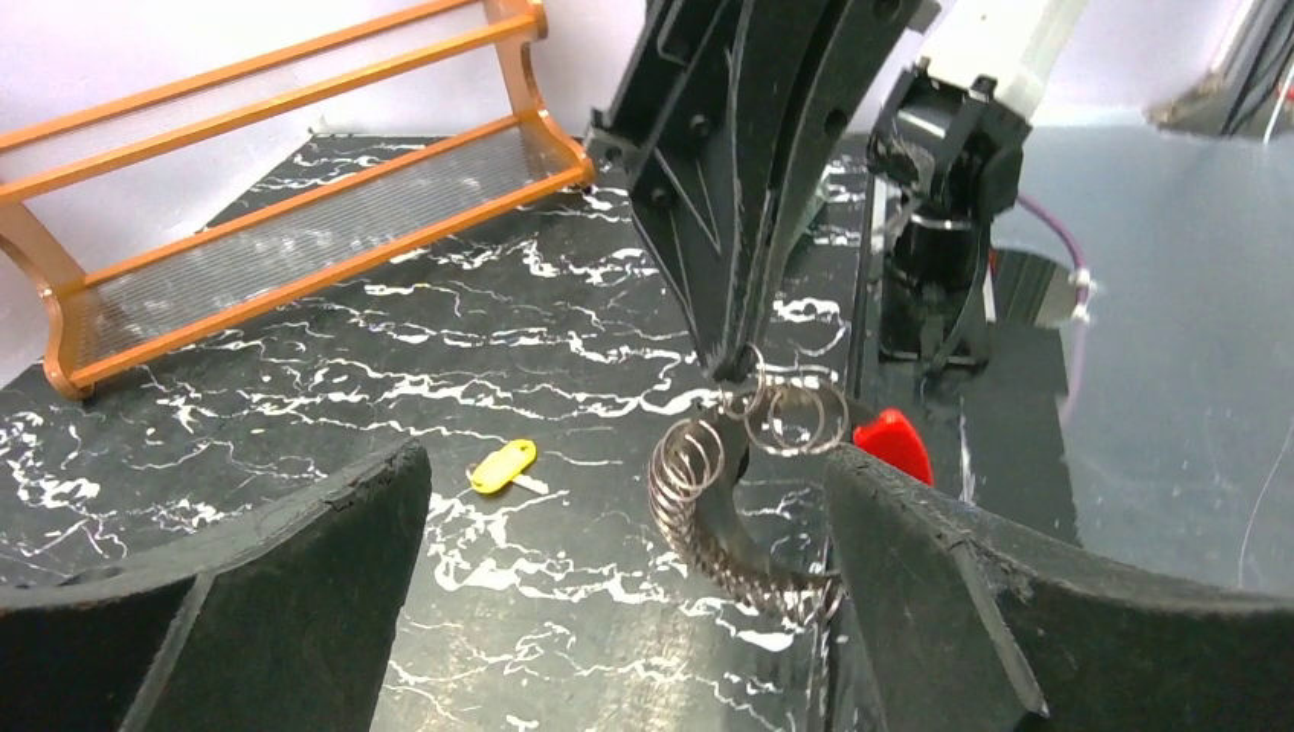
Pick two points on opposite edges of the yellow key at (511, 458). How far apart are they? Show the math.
True span ≈ 4.8 cm
Opposite edges: (473, 488), (533, 443)
Span in the image = √((533 − 473)² + (488 − 443)²) = 75 px
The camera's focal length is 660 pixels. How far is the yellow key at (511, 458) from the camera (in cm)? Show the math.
Distance from the camera = focal length × true span ÷ span in the image = 660 × 4.8 ÷ 75 = 42.2 cm
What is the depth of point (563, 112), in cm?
80.0
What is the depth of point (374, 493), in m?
0.116
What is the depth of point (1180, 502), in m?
0.351
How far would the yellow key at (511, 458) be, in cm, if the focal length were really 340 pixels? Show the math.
Distance from the camera = focal length × true span ÷ span in the image = 340 × 4.8 ÷ 75 = 21.8 cm
